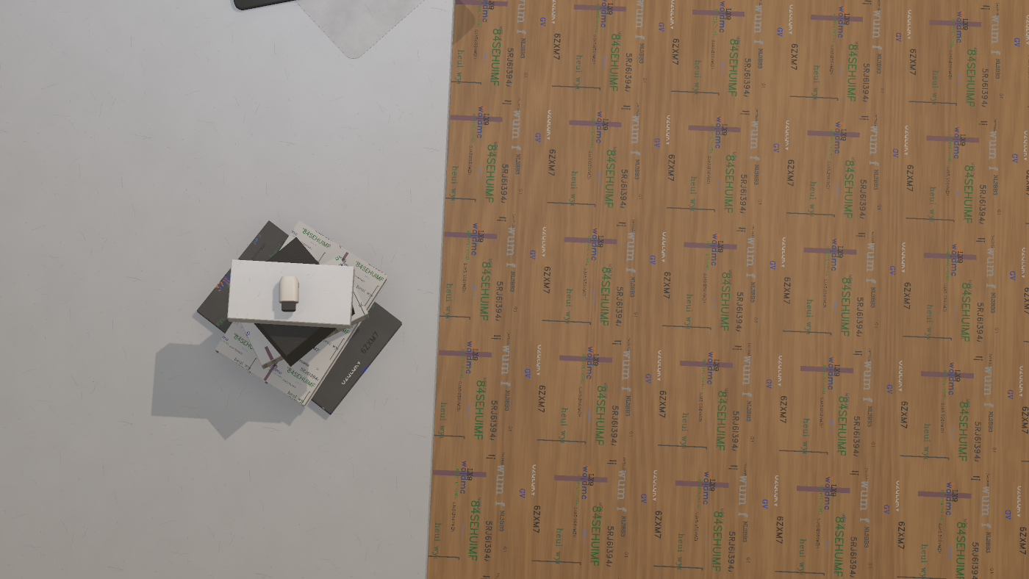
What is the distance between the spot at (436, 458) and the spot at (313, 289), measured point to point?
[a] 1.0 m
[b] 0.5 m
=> a
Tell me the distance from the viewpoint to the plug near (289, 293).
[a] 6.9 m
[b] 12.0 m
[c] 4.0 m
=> c
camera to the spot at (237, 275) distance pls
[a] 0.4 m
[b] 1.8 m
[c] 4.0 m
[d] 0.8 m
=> c
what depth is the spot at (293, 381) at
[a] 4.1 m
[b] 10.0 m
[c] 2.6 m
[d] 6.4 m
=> a
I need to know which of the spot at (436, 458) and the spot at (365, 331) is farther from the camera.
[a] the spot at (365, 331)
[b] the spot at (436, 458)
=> b
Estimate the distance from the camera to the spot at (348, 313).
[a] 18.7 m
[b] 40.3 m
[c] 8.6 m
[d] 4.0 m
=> d
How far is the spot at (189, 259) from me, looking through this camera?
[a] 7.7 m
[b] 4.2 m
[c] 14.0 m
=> b
